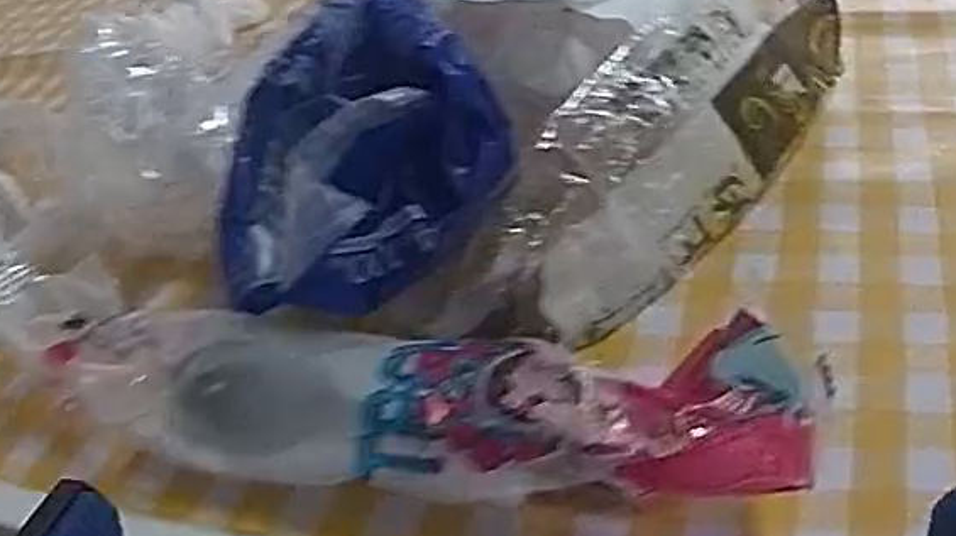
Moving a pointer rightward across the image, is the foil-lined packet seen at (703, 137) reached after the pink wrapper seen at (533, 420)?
Yes
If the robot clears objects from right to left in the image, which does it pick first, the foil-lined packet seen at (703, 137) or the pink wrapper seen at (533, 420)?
The foil-lined packet
